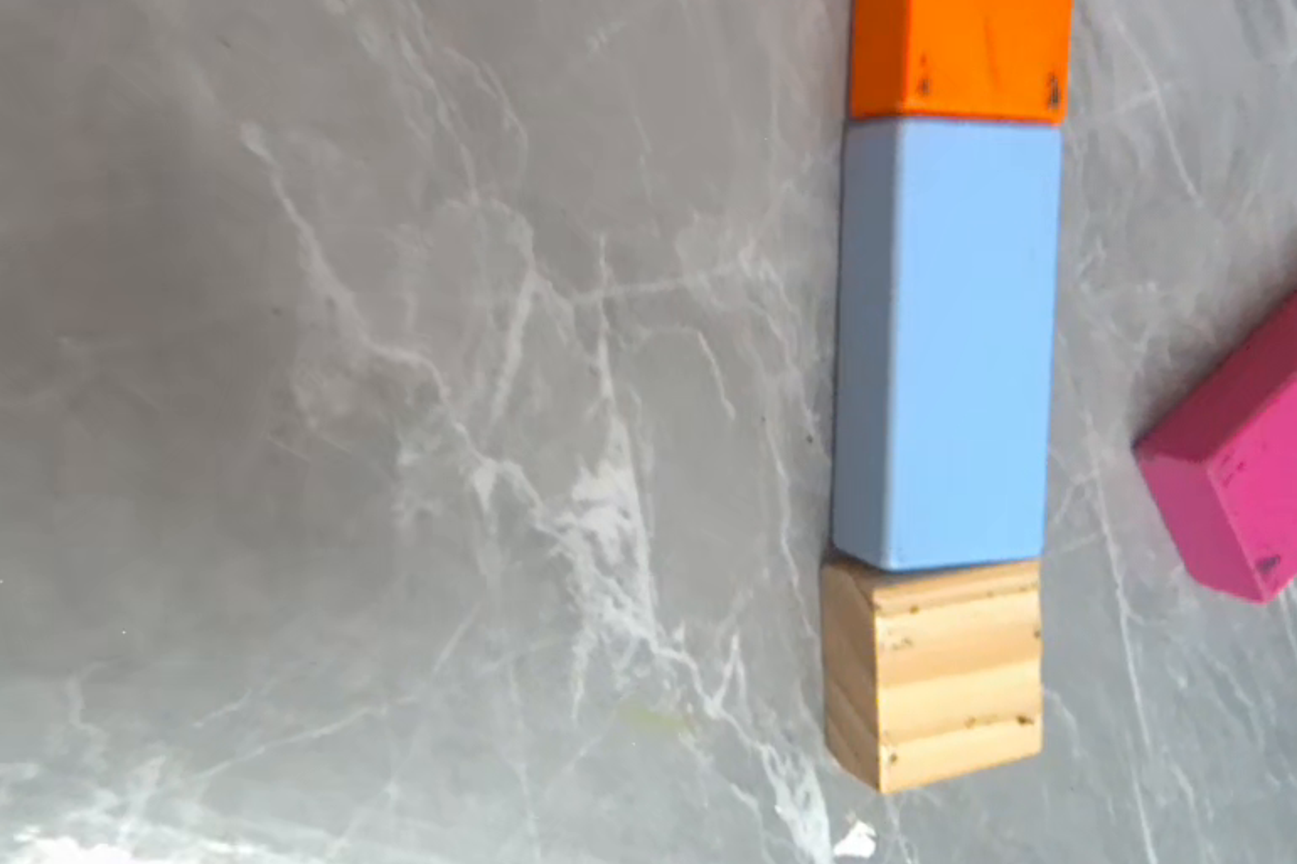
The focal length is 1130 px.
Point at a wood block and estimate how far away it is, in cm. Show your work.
Pixel: (923, 642)
Edges: (826, 675), (1040, 675)
Apparent size = 1040 - 826 = 214 px
Real size ≈ 3.3 cm
Distance = focal length × real size / apparent size = 1130 × 3.3 / 214 = 17.4 cm
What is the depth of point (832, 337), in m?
0.17
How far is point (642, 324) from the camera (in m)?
0.16
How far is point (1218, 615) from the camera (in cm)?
20.5
